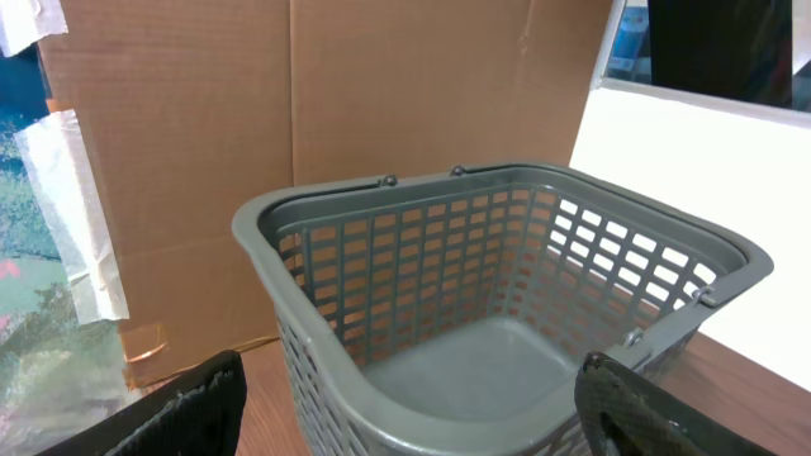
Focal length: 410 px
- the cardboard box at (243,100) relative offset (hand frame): Left 17.4 cm, up 0.3 cm, forward 37.5 cm.
